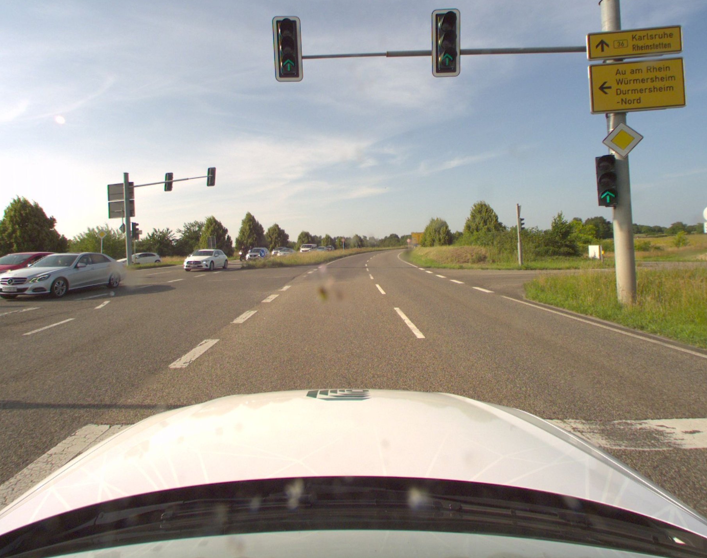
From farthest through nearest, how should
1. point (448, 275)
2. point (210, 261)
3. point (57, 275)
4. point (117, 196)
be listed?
point (117, 196) > point (210, 261) > point (448, 275) > point (57, 275)

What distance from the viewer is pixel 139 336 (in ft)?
21.6

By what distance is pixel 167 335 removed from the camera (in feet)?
21.7

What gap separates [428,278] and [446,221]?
44.5 meters

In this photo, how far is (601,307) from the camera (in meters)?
8.82

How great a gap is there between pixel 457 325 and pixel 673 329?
3.40 metres

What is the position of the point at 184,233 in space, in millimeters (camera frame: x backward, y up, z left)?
(-76758, 9423, 35220)

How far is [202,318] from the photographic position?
8.24 m

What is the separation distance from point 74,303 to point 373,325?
8814 mm

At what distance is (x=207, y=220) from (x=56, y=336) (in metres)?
64.9

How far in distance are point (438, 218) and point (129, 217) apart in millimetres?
46093

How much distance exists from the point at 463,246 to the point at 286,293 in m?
24.7

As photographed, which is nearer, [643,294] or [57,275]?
[643,294]

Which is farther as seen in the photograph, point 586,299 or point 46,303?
point 46,303

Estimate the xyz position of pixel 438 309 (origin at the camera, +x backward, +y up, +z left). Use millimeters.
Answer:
(-9294, -692, -2006)

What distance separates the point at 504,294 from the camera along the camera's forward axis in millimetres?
12286

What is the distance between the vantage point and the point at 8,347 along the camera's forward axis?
5.77m

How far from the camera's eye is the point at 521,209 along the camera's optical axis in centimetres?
2456

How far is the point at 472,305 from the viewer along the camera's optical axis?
10.1 m

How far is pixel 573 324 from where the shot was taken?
7806 millimetres

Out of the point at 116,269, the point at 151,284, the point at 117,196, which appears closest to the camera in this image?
the point at 116,269

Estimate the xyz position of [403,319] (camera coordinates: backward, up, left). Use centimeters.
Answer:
(-802, -81, -100)

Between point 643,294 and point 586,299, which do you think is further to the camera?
point 586,299
